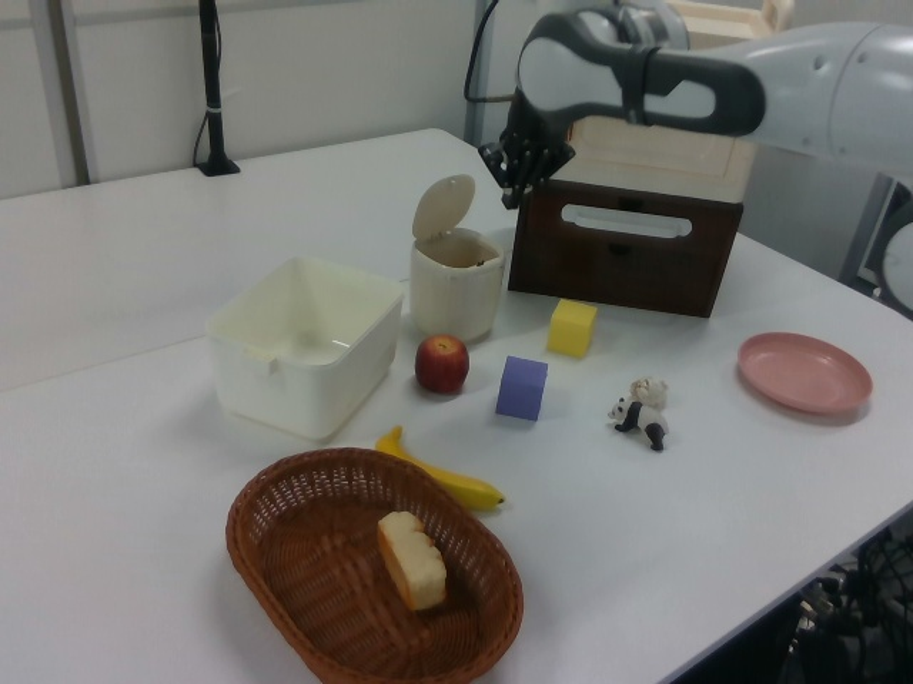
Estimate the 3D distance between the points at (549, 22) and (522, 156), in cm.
24.4
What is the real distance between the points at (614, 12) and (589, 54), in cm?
8.8
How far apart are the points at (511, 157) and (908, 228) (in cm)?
54.2
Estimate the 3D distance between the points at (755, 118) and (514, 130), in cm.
36.7
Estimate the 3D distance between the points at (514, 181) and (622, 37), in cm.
29.8
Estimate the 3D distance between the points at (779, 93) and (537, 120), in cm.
34.9
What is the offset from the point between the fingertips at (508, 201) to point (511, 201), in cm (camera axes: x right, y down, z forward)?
0.3, 0.3, -1.7
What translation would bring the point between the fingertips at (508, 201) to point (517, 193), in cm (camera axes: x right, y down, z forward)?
1.0, -0.8, -1.9
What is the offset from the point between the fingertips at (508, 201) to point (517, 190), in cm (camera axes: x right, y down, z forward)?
0.9, -0.9, -3.1
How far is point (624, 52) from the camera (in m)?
0.76
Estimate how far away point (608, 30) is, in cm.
80.9
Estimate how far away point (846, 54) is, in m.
0.66
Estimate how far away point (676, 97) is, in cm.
73.2
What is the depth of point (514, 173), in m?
1.08
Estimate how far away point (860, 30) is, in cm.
66.9
